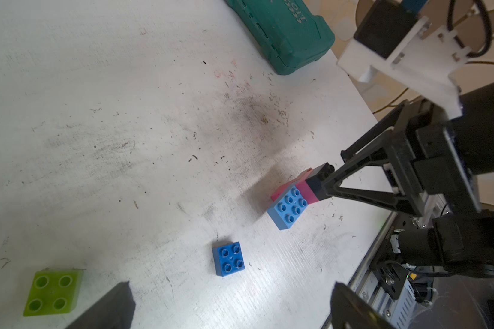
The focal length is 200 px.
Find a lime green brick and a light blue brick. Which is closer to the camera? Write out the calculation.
Lime green brick: at (55, 286), depth: about 17.0 cm
Light blue brick: at (285, 210), depth: about 25.0 cm
Comparison: 17.0 < 25.0
Closer: lime green brick
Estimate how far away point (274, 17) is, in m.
0.378
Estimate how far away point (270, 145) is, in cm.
35.0
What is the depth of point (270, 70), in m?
0.413
